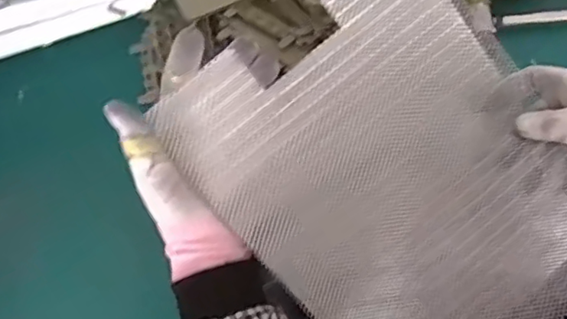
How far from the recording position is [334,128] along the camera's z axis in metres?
0.433

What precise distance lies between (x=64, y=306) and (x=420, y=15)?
436mm

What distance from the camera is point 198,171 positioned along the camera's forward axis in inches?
16.73

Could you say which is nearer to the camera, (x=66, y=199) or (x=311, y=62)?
(x=311, y=62)

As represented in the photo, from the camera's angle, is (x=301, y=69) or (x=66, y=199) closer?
(x=301, y=69)

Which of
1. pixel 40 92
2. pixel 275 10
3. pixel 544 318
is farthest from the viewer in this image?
pixel 40 92

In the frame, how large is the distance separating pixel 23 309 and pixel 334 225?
1.049 feet

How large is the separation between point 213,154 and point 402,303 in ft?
0.611

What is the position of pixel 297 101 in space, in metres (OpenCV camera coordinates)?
(0.012, -0.044, 0.430)

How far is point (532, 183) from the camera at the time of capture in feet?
1.382

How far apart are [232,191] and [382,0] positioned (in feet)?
0.624

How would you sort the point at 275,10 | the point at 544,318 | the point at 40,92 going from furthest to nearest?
the point at 40,92
the point at 275,10
the point at 544,318

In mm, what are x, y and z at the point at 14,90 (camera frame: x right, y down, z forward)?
(-238, -61, 546)

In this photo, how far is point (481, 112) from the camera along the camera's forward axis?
44.3 centimetres

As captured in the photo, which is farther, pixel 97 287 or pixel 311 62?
pixel 97 287

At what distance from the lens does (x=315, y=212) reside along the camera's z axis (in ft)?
1.420

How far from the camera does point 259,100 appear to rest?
42.8cm

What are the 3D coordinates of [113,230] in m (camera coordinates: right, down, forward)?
(-0.168, 0.073, 0.588)

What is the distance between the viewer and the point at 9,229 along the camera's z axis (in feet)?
1.796

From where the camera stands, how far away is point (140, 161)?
1.338 feet

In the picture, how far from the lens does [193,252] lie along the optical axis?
16.75 inches

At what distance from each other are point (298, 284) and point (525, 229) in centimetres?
18.9

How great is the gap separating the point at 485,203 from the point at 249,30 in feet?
0.787
